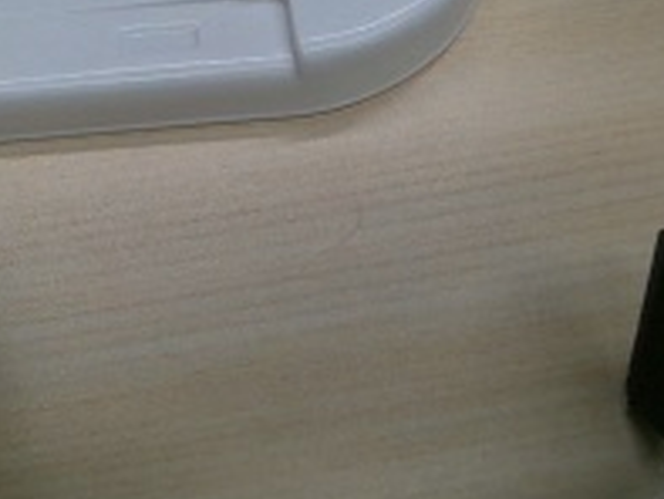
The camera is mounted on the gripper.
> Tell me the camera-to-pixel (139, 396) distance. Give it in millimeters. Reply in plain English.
Depth: 98 mm.
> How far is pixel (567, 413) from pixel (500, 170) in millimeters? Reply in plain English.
It comes to 38 mm.
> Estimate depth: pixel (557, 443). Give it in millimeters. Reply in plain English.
105 mm or so.
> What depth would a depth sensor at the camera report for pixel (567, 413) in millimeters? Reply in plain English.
The camera is 107 mm from pixel (567, 413).
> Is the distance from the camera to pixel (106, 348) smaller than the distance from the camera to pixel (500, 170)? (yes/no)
yes
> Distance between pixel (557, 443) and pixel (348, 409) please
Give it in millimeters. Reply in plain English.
The distance is about 28 mm.
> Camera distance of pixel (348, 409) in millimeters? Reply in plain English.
Roughly 102 mm from the viewpoint.
